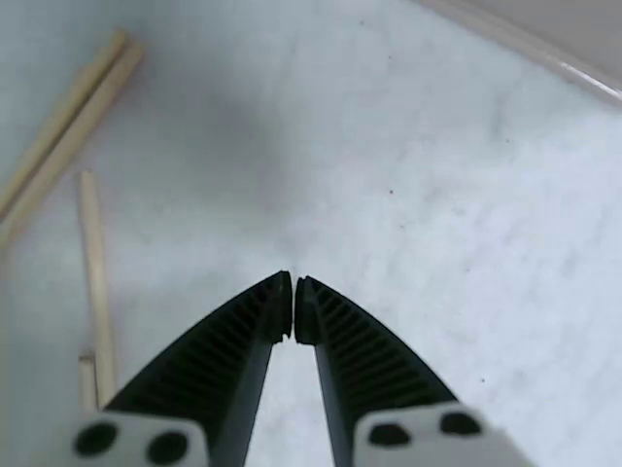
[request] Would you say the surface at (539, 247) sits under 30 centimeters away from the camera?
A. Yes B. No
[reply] A
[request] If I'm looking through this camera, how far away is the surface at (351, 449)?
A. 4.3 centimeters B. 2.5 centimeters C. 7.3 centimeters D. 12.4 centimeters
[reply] C
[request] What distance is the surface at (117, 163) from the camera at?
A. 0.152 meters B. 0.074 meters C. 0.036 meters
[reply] A
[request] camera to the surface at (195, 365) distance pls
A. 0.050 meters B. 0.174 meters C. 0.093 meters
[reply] C
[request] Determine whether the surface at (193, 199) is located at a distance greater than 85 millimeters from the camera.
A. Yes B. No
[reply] A
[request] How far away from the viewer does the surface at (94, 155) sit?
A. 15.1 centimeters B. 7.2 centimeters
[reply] A
